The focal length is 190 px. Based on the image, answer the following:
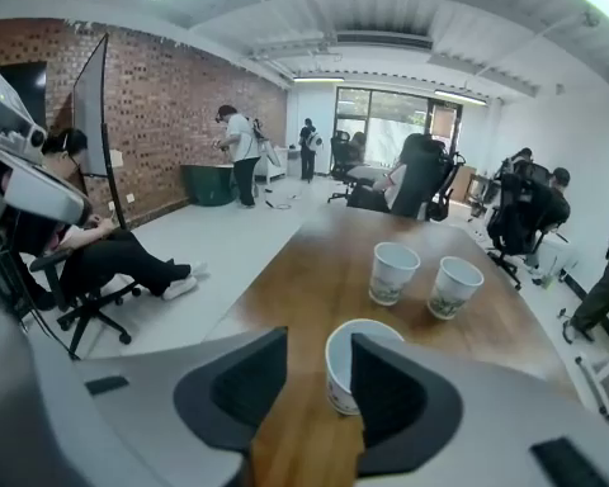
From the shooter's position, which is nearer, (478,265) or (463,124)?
(478,265)

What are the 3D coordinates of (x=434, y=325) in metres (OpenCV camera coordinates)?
(0.212, 0.139, 0.266)

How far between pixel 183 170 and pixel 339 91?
4.342m

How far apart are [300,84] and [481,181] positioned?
17.768ft

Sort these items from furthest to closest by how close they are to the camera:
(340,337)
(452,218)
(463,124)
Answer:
(463,124)
(452,218)
(340,337)

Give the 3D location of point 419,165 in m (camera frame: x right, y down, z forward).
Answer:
(0.802, -0.546, 1.145)

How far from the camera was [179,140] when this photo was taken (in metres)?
2.361

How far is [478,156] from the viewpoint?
351.8 cm

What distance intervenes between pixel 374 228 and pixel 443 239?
0.243m

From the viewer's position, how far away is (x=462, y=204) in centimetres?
383.3

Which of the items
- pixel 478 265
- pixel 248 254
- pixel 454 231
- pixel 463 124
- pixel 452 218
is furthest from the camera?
pixel 463 124

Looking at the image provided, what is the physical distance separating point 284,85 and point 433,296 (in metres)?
5.881

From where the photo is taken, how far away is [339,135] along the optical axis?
2821mm

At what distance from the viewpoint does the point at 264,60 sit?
9.283 feet

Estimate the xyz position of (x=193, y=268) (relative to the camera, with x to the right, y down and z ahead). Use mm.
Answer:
(-837, 192, 1356)

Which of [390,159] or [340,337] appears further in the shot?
[390,159]

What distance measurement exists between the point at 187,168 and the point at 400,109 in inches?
197.16

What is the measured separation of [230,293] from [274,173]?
3.616 m

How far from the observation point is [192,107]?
91.72 inches

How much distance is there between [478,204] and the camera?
11.001 ft

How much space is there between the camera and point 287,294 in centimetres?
32.8

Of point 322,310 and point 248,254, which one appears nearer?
point 322,310

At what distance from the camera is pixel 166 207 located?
2514 millimetres
